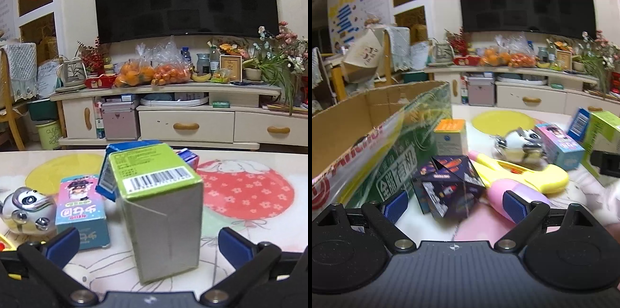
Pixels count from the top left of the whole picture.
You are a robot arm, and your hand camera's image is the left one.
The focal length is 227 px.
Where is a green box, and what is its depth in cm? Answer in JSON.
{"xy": [162, 207], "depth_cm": 12.7}
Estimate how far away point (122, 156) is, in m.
0.162
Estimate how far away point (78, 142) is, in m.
1.368
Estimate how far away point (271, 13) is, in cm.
92.5
